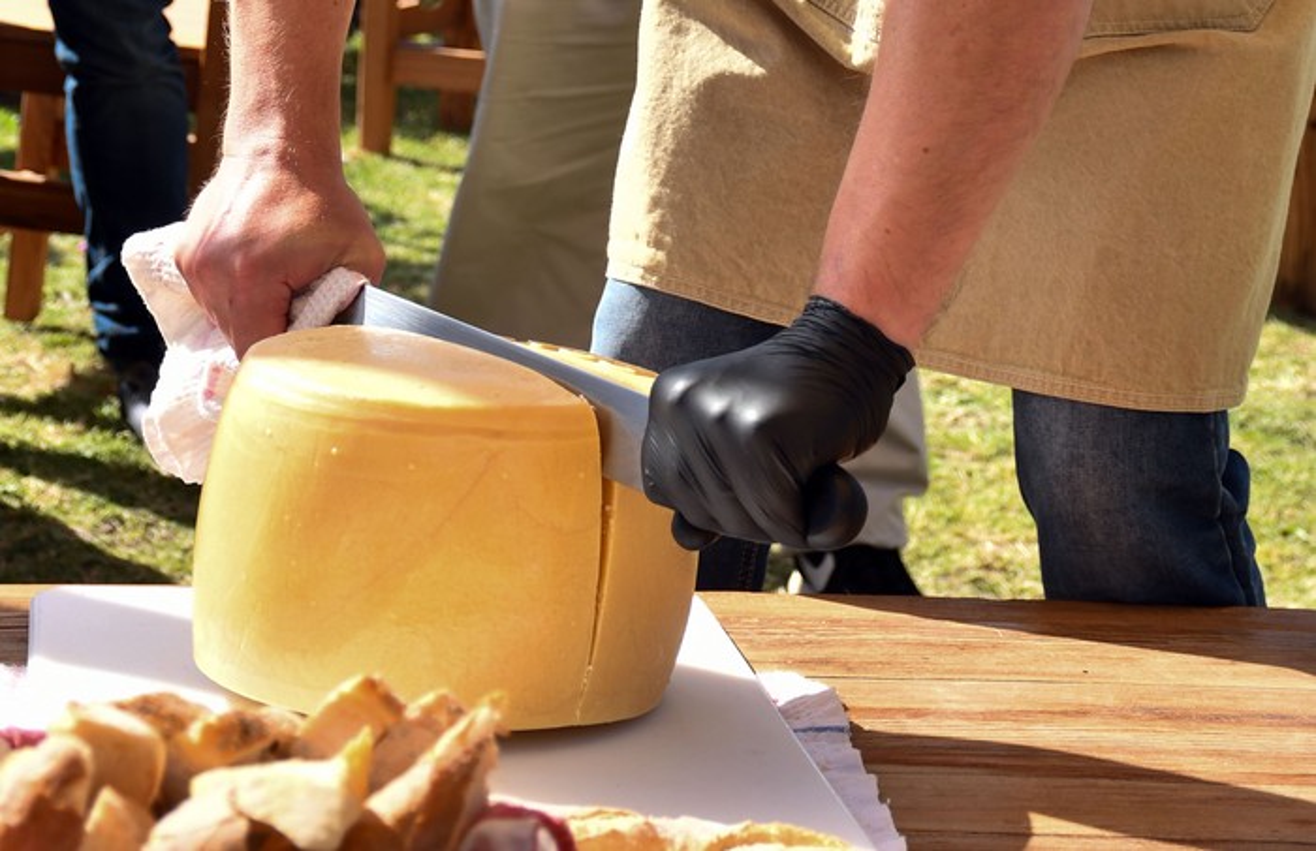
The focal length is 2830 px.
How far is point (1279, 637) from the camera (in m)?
1.340
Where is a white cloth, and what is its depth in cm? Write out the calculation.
Position in the image: (202, 350)
Opposite edges: (155, 459), (181, 224)
Size in pixels = sqrt((181 - 155)^2 + (459 - 224)^2) = 236 px
True size: about 10.6 cm
Distance from the camera = focal length * true size / size in pixels = 2830 * 10.6 / 236 = 127.1 cm
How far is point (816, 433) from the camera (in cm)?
102.9
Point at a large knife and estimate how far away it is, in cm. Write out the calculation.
Position in the image: (587, 384)
Opposite edges: (361, 290), (643, 436)
Size in pixels = sqrt((643 - 361)^2 + (436 - 290)^2) = 318 px
True size: about 12.3 cm
Distance from the camera = focal length * true size / size in pixels = 2830 * 12.3 / 318 = 109.5 cm
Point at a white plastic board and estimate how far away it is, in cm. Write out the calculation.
Position in the image: (548, 767)
Opposite edges: (34, 632), (852, 818)
Size in pixels = sqrt((852 - 34)^2 + (818 - 632)^2) = 839 px
True size: about 32.6 cm
Distance from the camera = focal length * true size / size in pixels = 2830 * 32.6 / 839 = 110.0 cm
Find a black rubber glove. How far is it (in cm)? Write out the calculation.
Position in the image: (773, 433)
Opposite edges: (672, 508), (893, 342)
Size in pixels = sqrt((893 - 672)^2 + (508 - 342)^2) = 276 px
True size: about 10.1 cm
Distance from the camera = focal length * true size / size in pixels = 2830 * 10.1 / 276 = 103.6 cm
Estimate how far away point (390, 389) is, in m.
1.064
